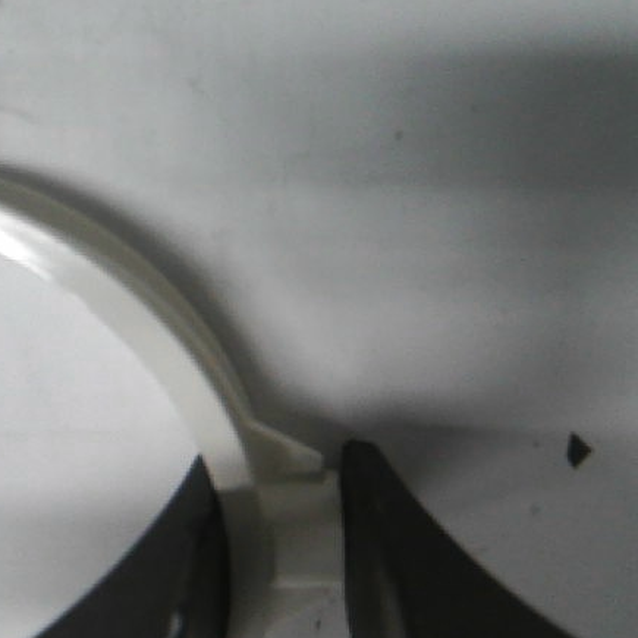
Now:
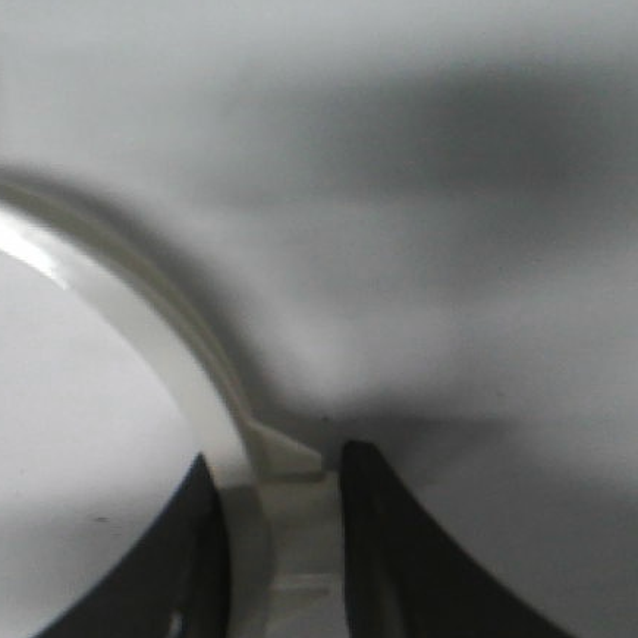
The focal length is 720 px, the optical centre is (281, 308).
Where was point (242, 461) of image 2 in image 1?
moved
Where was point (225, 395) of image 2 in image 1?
moved
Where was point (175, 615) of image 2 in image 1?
on the gripper
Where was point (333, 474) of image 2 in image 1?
on the gripper
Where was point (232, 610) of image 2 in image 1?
on the gripper
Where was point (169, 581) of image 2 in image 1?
on the gripper
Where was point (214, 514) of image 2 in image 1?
on the gripper
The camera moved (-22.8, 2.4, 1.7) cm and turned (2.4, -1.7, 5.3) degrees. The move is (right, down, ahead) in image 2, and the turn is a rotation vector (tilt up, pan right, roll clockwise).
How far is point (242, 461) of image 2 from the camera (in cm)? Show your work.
In image 1: it moved, so can't triangulate
Depth ≈ 10.4 cm
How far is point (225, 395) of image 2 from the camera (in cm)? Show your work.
In image 1: it moved, so can't triangulate
Depth ≈ 10.9 cm
